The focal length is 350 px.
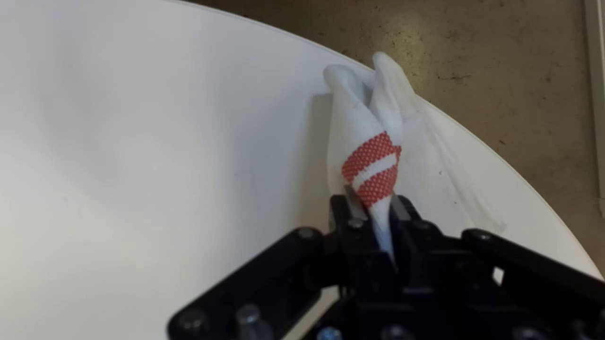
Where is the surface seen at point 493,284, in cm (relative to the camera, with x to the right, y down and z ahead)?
(5.1, 3.0, 9.2)

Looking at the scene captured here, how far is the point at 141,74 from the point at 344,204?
135mm

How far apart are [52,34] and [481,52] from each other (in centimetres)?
114.3

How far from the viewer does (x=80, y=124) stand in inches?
7.51

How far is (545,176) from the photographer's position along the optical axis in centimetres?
111.6

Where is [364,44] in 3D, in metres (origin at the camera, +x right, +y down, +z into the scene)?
(0.178, -0.366, 1.002)

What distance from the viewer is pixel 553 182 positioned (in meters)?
1.119

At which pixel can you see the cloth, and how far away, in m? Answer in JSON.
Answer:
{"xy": [352, 113], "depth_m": 0.174}

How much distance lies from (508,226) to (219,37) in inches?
8.87

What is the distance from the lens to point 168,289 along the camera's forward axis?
0.675 feet

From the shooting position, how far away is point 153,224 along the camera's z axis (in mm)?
201

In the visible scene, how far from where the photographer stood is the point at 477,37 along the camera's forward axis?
1.051 m

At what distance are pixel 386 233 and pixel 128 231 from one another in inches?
5.76

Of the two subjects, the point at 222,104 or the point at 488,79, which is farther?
the point at 488,79

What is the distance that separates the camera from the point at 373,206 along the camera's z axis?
0.486 ft

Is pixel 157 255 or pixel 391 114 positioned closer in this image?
pixel 391 114

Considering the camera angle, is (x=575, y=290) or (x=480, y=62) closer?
(x=575, y=290)

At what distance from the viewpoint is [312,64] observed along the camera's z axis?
20.9 centimetres
